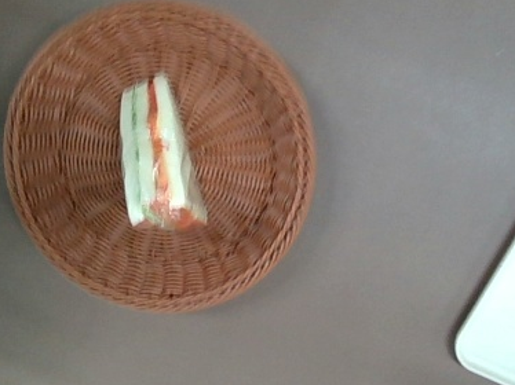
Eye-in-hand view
Q1. Real-world size check: the basket near (234, 224) or the sandwich, which is smaller?
1) the basket
2) the sandwich
A1. 2

Q2. what's the camera-frame offset from the sandwich near (157, 157) to the basket near (234, 224) (left/right, up/down, forward/back)?
1) left: 0.059 m, down: 0.058 m, forward: 0.102 m
2) right: 0.059 m, down: 0.058 m, forward: 0.102 m
3) right: 0.059 m, up: 0.058 m, forward: 0.102 m
4) left: 0.059 m, up: 0.058 m, forward: 0.102 m
A2. 2

